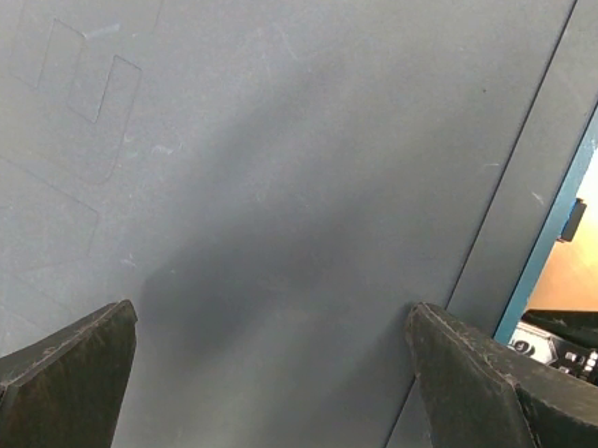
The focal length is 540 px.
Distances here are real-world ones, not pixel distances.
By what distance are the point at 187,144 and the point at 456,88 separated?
0.238 ft

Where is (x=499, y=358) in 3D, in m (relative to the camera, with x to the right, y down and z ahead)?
(0.037, 0.025, 0.099)

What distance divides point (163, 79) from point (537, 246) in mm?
110

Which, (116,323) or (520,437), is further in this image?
(116,323)

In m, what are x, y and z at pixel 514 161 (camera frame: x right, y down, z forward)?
(0.056, -0.016, 0.142)

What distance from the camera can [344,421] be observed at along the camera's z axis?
15.4cm

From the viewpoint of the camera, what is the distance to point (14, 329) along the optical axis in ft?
0.515

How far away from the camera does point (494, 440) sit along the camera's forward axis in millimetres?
90

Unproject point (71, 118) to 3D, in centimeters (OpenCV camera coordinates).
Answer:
(-6.3, -2.9, 14.8)

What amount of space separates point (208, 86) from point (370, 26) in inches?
1.77

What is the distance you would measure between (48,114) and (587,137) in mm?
145

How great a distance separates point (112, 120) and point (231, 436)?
0.097 metres

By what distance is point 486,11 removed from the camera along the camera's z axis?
138mm

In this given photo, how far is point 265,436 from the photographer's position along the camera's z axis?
0.156 metres

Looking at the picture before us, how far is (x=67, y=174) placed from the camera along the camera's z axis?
150 millimetres

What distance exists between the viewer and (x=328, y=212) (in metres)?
0.146

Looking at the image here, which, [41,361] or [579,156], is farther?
[579,156]

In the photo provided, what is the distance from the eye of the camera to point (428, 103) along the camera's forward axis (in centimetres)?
14.1

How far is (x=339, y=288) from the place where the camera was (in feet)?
0.489

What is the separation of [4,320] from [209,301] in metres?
0.063
